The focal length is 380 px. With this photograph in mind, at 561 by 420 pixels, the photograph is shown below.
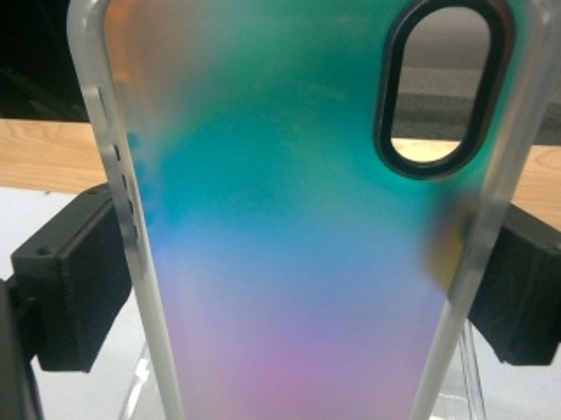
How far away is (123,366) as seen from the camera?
0.620ft

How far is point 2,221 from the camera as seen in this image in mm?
259

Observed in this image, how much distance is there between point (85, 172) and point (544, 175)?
0.36m

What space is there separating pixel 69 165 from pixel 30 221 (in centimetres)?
8.0

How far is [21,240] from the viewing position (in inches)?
9.71

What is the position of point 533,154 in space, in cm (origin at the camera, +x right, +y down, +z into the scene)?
(18.9, -4.1, 29.9)

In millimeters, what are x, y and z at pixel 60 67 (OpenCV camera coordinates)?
(-677, -440, 1120)

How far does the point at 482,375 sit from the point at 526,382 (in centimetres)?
1.8

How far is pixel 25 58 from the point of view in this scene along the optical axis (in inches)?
43.31

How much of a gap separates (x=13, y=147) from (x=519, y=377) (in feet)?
1.37

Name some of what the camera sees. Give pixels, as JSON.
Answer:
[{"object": "iridescent teal-to-pink phone case", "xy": [295, 217]}]

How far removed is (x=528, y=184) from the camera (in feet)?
0.92

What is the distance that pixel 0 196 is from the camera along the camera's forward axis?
275 millimetres

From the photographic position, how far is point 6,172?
32.1 cm

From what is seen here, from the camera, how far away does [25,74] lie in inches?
44.25
